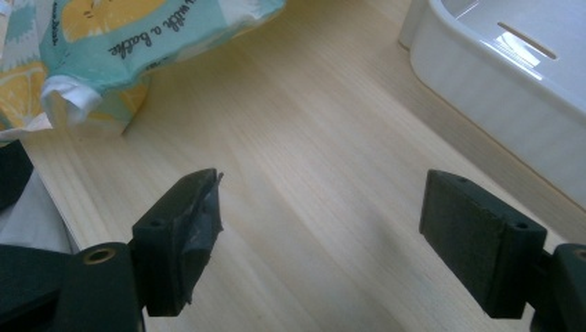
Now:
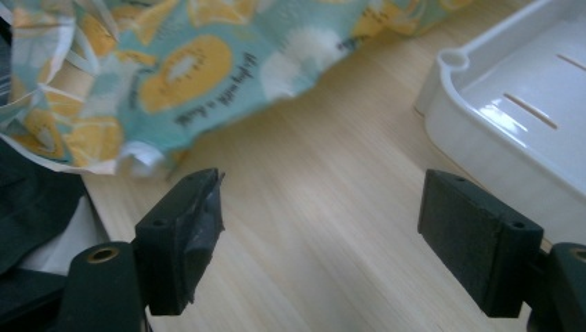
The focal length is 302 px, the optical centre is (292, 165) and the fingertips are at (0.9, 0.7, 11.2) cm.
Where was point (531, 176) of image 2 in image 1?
[530, 104]
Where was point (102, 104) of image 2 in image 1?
[24, 48]
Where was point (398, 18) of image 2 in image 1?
out of view
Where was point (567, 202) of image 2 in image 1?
[569, 129]
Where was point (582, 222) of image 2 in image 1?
[585, 151]
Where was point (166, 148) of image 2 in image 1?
[102, 86]
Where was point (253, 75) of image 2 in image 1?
out of view
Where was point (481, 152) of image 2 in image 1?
[473, 83]
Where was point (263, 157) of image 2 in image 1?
[228, 103]
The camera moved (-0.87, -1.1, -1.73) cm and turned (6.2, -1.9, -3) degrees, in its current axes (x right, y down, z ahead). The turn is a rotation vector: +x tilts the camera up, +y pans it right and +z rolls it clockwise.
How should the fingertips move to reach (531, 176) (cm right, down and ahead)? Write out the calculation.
Same point in image 1: (530, 104)
Lens distortion: small
With the camera's turn undone = (530, 104) rotated by (-6.2, 1.9, 3) degrees = (545, 149)
Disparity in y = 149 - 176 = -27 px
Pixels from centre = 149 - 165 = -16 px
Depth = (focal length × move down - pixels from centre × move ahead) / disparity = (302 × (-1.1) - (-16) × (-1.73)) / (-27) = (-332.2 - 27.68) / (-27) = -359.88 / (-27) = 13.3 cm
Right of the camera ≈ 10.7 cm
Down from the camera ≈ 0.5 cm
From the fingertips = (right, down, depth) - fingertips = (10.7, 0.5, 13.3) - (0.9, 0.7, 11.2) = (9.8, -0.2, 2.1) cm
Between the fingers? no
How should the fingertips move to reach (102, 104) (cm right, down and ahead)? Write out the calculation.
Same point in image 1: (24, 48)
Lens distortion: small
With the camera's turn undone = (24, 48) rotated by (-6.2, 1.9, 3) degrees = (56, 74)
Disparity in x = 56 - 102 = -46 px
Pixels from centre = 56 - 292 = -236 px
Depth = (focal length × move right - pixels from centre × move ahead) / disparity = (302 × (-0.87) - (-236) × (-1.73)) / (-46) = (-262.74 - 408.28) / (-46) = -671.02 / (-46) = 14.6 cm
Right of the camera = (x - centre x) × depth / focal length = (102 - 292) × 14.6 / 302 = -9.2 cm
Down from the camera = (y - centre y) × depth / focal length = (104 - 165) × 14.6 / 302 = -2.9 cm
From the fingertips = (right, down, depth) - fingertips = (-9.2, -2.9, 14.6) - (0.9, 0.7, 11.2) = (-10.1, -3.6, 3.4) cm
Between the fingers? no
